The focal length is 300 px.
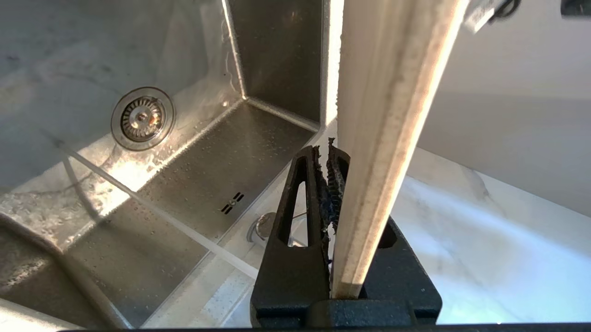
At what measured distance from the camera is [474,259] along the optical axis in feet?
1.865

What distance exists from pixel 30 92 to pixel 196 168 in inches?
10.93

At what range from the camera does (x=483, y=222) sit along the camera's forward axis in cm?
61.8

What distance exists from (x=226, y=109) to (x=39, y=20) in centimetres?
36.0

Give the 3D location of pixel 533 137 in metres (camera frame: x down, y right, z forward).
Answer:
(-0.056, 0.468, 0.579)

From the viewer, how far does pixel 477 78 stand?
1.879ft

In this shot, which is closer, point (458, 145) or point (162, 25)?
point (162, 25)

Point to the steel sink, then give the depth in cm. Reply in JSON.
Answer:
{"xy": [230, 152], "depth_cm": 61.5}

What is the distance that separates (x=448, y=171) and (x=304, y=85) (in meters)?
0.405

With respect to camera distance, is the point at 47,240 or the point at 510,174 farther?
the point at 510,174

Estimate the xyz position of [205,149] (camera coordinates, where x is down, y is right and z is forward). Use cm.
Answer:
(-3.4, -18.7, 61.6)

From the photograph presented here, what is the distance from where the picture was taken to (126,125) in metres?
0.490

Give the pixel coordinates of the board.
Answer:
[393, 115]

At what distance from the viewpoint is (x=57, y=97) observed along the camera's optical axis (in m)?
0.390

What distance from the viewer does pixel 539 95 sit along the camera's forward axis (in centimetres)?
52.7

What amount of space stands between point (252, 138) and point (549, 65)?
0.549 meters

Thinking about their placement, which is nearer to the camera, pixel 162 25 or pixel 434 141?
pixel 162 25

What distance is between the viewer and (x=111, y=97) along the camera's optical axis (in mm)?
449

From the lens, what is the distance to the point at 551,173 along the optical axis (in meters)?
0.600
